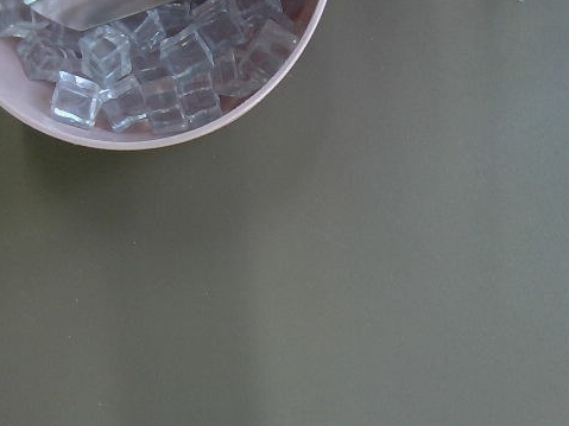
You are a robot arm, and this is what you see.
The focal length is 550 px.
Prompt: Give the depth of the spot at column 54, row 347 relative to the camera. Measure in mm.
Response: 352 mm

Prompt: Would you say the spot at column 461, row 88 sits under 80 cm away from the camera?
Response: yes

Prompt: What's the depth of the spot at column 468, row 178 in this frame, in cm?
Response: 34.2 cm

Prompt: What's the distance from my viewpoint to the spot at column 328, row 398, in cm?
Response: 34.5 cm

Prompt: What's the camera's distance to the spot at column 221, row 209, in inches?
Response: 13.7 in

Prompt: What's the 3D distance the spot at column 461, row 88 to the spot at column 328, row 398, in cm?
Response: 20.9 cm

